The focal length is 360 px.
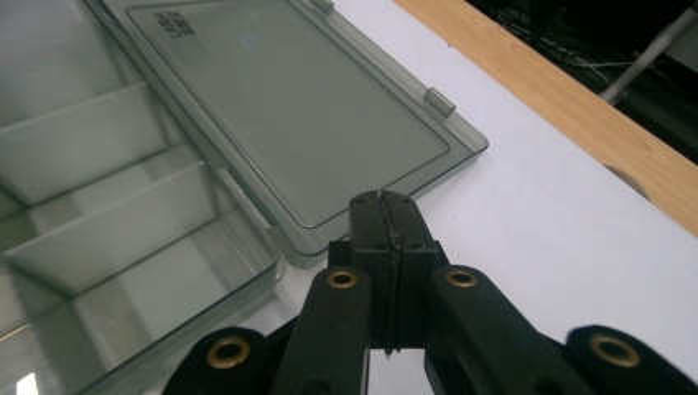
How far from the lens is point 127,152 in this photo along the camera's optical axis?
6.43 inches

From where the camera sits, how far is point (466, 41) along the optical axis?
1.005ft

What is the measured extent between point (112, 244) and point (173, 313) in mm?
35

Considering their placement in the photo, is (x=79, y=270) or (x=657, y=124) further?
(x=657, y=124)

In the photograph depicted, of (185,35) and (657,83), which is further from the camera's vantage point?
(657,83)

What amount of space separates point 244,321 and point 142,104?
10.0cm

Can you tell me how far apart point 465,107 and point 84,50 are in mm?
210

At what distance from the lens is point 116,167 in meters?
0.17

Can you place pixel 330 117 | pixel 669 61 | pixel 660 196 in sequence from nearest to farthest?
pixel 330 117, pixel 660 196, pixel 669 61

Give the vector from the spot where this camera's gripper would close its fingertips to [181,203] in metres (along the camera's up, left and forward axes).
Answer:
(0.006, 0.073, 0.025)

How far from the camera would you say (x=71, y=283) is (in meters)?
0.13

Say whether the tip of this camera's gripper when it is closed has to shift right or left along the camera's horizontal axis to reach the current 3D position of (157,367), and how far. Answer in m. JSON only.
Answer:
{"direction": "left", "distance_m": 0.063}

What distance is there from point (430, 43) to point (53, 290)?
0.850ft

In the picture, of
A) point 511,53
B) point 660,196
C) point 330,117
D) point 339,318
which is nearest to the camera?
point 339,318

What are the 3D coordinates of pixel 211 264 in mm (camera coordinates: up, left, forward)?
(-28, 58, 152)

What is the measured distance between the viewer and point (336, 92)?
0.22 meters

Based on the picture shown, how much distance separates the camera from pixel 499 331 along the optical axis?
0.06 m

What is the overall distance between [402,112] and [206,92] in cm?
11.3

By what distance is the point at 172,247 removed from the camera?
0.15 metres

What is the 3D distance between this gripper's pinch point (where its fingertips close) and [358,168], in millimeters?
80

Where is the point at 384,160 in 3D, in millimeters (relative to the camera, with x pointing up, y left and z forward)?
(21, -20, 195)

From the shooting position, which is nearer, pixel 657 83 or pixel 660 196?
pixel 660 196

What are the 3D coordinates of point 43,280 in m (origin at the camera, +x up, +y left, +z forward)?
(-0.027, 0.100, 0.116)

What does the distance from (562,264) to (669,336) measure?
5.6 centimetres

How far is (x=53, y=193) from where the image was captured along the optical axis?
153 millimetres

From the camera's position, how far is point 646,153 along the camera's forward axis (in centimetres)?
26.6

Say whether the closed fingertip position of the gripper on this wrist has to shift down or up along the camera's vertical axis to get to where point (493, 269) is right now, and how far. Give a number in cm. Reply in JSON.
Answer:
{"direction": "down", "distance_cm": 2.6}
